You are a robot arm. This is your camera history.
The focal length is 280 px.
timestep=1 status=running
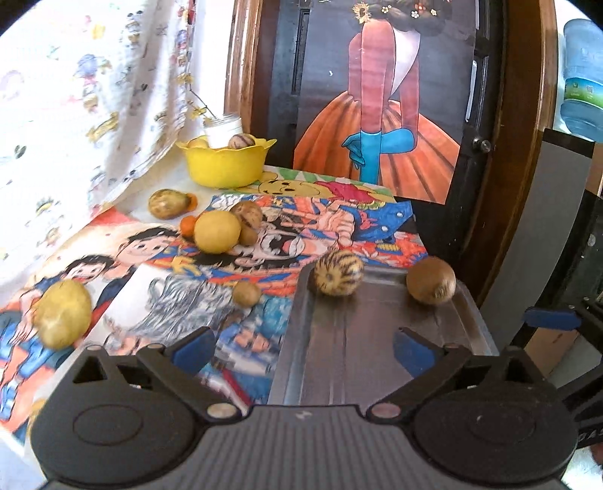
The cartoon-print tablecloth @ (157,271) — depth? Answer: Roughly 28.7 centimetres.
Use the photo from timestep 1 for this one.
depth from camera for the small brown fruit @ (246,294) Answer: Looks like 26.0 centimetres.
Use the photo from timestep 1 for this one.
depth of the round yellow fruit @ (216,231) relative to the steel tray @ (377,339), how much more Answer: Something like 7.9 centimetres.
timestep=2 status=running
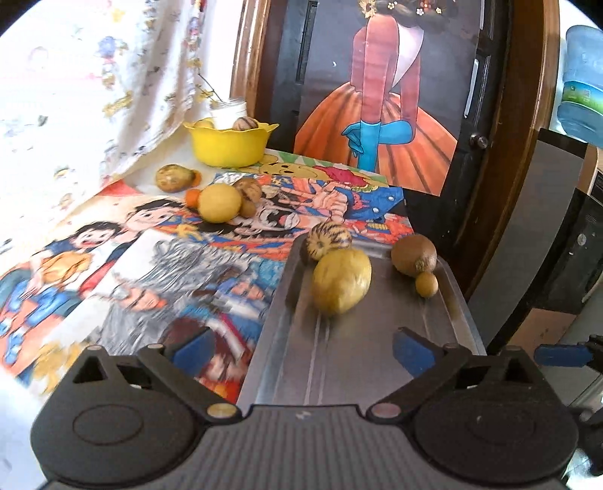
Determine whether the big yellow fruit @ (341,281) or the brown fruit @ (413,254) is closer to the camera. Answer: The nearer one is the big yellow fruit.
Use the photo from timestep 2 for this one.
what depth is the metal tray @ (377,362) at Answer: It's about 21.8 centimetres away.
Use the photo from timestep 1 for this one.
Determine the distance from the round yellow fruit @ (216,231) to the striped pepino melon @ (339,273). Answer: The distance is about 15.9 centimetres.
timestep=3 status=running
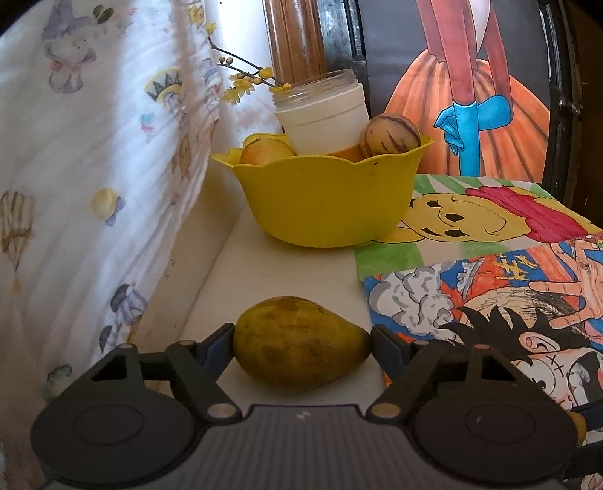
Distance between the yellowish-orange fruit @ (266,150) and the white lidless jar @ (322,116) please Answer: My estimate is 5.9 centimetres.
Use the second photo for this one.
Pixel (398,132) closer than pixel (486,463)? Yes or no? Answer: no
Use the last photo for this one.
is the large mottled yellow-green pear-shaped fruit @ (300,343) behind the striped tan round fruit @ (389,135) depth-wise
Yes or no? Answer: no
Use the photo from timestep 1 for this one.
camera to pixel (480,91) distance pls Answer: I'd estimate 72.9 centimetres.
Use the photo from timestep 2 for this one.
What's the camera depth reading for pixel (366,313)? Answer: Estimated at 26.6 centimetres.
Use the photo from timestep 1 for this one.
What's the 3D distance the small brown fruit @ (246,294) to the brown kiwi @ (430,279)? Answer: Approximately 18.6 centimetres.
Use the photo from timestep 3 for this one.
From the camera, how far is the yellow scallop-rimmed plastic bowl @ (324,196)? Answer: Approximately 20.8 centimetres.
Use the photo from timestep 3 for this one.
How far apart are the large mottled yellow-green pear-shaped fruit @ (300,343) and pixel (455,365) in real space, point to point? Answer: My estimate is 6.6 centimetres.
